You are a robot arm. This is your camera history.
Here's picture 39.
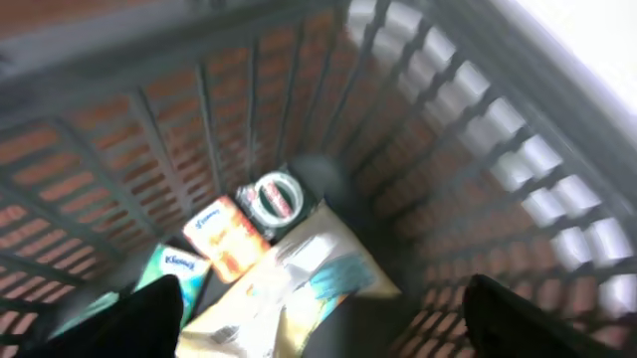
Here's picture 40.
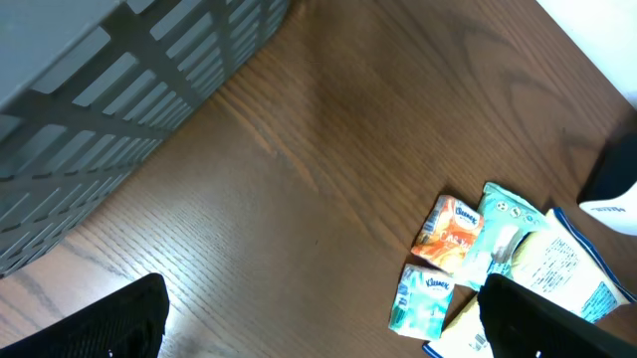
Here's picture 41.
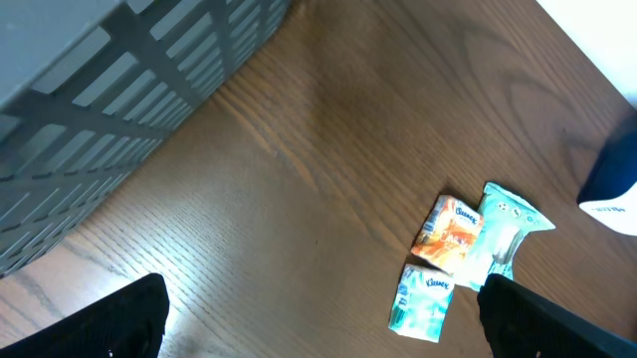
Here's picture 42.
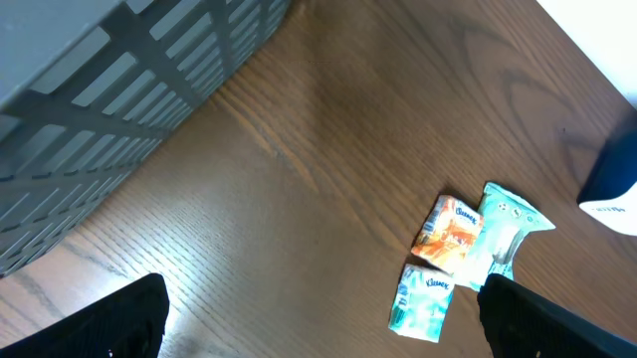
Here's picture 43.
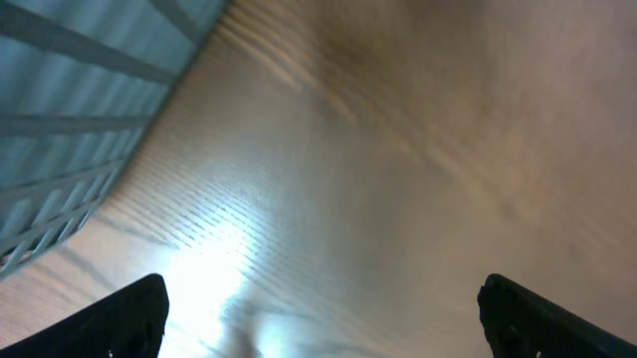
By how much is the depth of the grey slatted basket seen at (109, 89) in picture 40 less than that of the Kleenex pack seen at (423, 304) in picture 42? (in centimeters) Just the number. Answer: 20.4
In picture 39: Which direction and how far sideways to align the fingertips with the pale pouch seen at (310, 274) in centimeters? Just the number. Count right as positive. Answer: -1.1
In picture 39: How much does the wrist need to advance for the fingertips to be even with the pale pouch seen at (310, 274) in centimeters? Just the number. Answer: 19.4
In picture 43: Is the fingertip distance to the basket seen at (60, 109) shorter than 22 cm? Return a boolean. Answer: True
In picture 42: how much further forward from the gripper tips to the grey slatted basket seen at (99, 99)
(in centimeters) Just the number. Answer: 5.6
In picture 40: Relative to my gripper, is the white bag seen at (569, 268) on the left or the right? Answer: right
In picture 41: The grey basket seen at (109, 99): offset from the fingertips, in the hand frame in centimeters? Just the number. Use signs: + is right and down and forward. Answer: -8.7, -4.3, 6.3
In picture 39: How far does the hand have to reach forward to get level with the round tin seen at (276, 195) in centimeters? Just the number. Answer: 25.3
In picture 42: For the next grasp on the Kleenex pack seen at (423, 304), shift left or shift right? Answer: right
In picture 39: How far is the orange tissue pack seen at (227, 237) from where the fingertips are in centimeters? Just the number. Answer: 25.5
